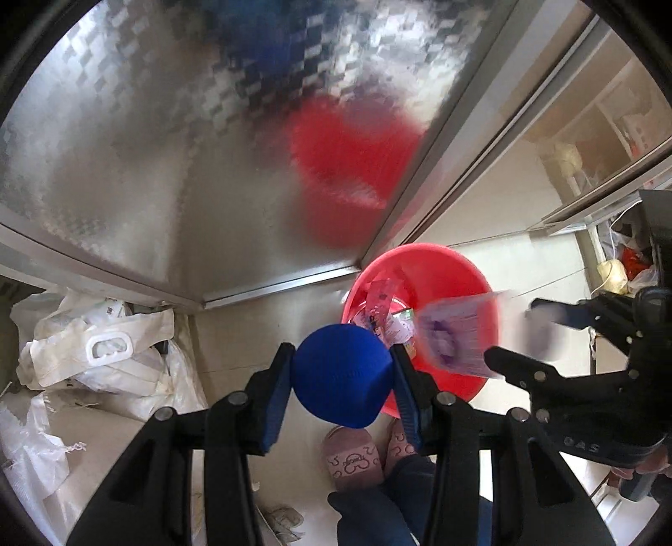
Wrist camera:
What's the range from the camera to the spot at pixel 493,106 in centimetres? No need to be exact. approx. 10 cm
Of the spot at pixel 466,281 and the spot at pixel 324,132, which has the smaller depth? the spot at pixel 324,132
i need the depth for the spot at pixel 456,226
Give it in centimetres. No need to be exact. approx. 37 cm
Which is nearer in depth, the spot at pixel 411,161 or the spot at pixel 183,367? the spot at pixel 411,161
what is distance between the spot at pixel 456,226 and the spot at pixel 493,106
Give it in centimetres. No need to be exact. approx. 30 cm
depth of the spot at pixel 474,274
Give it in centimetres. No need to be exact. approx. 29 cm
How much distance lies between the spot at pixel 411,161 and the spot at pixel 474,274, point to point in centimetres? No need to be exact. approx. 19 cm
